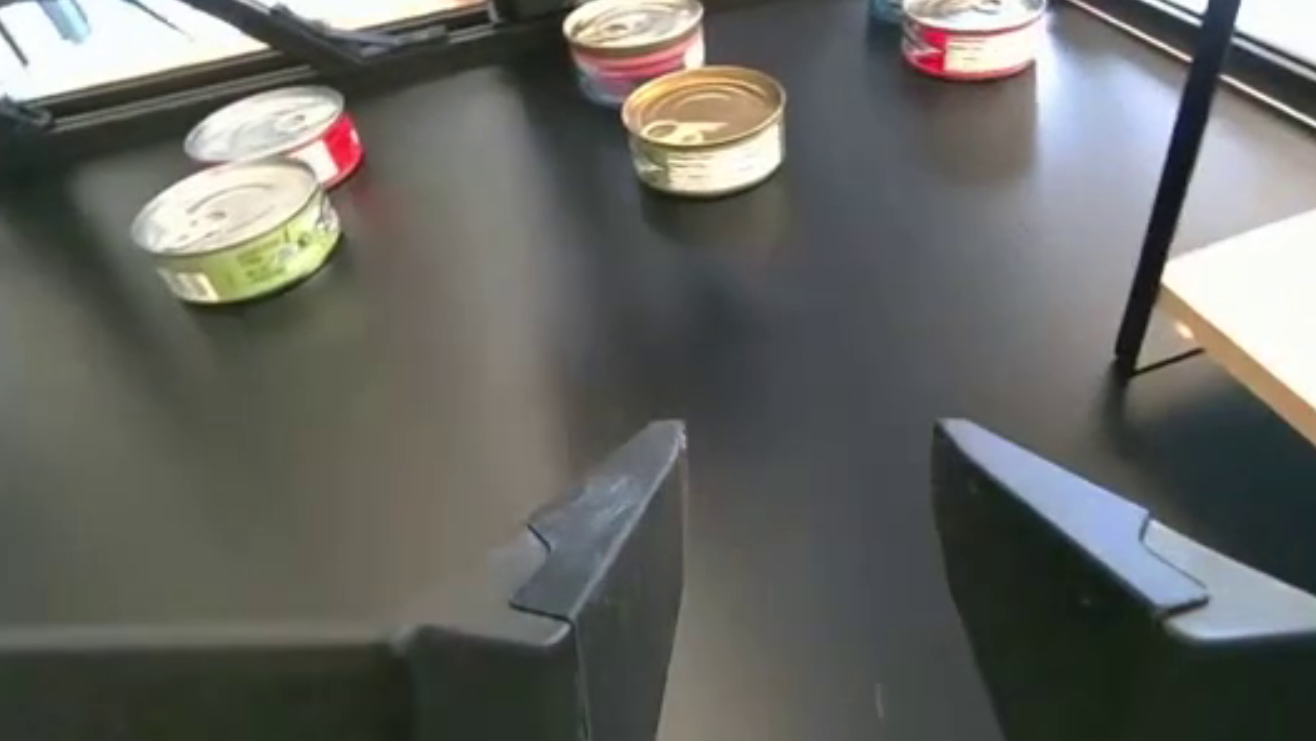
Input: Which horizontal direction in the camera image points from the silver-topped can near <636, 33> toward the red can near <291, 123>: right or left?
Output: left
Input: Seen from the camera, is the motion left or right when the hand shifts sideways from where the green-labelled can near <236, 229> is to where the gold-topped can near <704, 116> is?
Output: right
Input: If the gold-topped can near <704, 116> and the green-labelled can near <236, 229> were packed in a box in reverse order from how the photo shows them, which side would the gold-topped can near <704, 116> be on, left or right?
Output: left
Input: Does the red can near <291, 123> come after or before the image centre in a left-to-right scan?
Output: before
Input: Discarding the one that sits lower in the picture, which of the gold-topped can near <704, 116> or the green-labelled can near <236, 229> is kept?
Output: the gold-topped can
